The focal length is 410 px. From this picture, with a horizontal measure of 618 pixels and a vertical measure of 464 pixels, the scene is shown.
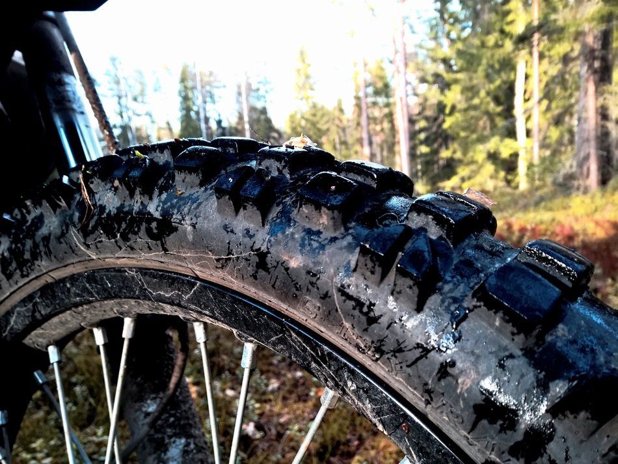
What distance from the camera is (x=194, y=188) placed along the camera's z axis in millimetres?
789

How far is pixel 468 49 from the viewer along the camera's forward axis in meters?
13.3

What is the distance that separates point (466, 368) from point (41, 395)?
322cm

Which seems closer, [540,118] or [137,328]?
[137,328]

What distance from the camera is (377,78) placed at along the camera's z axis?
84.0ft

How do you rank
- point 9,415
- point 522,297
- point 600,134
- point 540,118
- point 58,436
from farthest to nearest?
point 540,118 > point 600,134 > point 58,436 > point 9,415 > point 522,297

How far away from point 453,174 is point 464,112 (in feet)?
12.1

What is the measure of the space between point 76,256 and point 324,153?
586 mm

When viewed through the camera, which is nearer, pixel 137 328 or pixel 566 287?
pixel 566 287

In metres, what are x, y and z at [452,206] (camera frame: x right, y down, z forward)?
(0.23, -0.04, 0.65)

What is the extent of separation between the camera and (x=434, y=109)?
19.8 m

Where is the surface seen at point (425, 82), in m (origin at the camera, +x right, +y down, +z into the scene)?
(5.64, -7.22, 19.73)

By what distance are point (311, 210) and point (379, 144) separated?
30313 mm

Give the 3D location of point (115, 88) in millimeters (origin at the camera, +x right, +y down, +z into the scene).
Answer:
(-16660, -12376, 35188)

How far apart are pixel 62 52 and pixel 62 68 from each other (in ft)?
0.26

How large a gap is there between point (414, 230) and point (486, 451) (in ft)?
1.00

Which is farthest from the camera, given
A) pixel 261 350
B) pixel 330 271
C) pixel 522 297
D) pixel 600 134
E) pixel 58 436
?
pixel 600 134

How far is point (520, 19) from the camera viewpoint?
942 cm

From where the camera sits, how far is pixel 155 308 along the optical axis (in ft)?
2.79

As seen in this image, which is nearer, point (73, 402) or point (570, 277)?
point (570, 277)

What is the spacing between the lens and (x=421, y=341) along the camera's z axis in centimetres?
55

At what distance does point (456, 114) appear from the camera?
14117 mm

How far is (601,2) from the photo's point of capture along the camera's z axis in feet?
23.3
